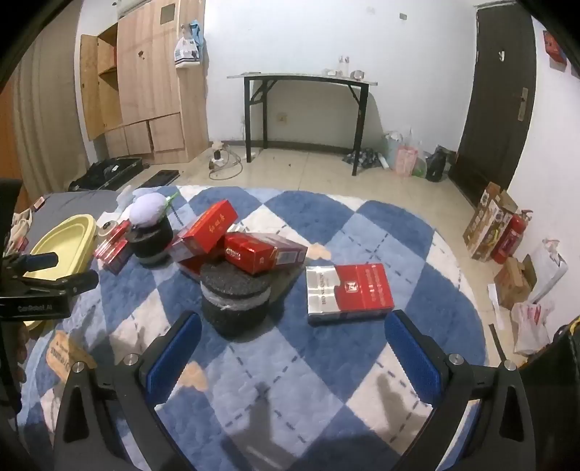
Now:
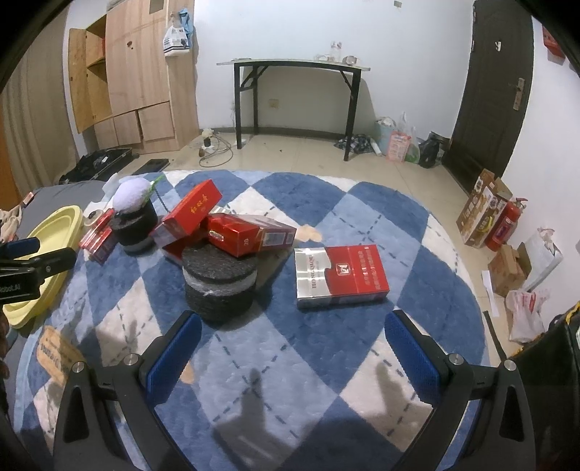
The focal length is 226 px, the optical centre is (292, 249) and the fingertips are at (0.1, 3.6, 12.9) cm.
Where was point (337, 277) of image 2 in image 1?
[345, 294]
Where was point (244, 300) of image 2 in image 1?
[258, 315]
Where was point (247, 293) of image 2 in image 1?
[260, 308]
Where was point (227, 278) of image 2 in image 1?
[243, 294]
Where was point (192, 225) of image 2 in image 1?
[210, 243]
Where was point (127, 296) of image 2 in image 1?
[142, 307]
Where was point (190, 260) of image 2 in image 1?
[208, 276]
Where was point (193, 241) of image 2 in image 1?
[210, 258]
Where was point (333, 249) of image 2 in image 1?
[342, 267]
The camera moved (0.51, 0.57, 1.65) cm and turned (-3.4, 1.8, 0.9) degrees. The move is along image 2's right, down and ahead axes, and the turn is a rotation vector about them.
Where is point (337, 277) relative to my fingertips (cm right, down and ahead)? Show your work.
Match in image 1: (345, 294)
Lens distortion: small
With the camera's turn undone = (345, 294) rotated by (3.4, -1.8, -0.9) degrees = (338, 279)
Disparity in y = 279 − 277 = 2 px, too small to triangulate
Depth ≈ 23.7 cm
Right of the camera = (x − centre x) × depth ÷ focal length = (337 − 292) × 23.7 ÷ 226 = 4.7 cm
Down from the camera = (y − centre y) × depth ÷ focal length = (277 − 249) × 23.7 ÷ 226 = 2.9 cm
From the fingertips = (right, down, depth) − fingertips = (4.7, 2.9, 23.7) − (0.1, 3.6, 12.9) = (4.6, -0.7, 10.8) cm
Between the fingers? no
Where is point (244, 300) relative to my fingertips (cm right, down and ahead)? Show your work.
Match in image 1: (258, 315)
Lens distortion: small
With the camera's turn undone = (258, 315) rotated by (3.4, -1.8, -0.9) degrees = (252, 302)
Disparity in x = 252 − 244 = 8 px, too small to triangulate
Depth ≈ 22.1 cm
Right of the camera ≈ -4.8 cm
Down from the camera ≈ 5.2 cm
From the fingertips = (right, down, depth) − fingertips = (-4.8, 5.2, 22.1) − (0.1, 3.6, 12.9) = (-4.9, 1.6, 9.2) cm
Between the fingers? no
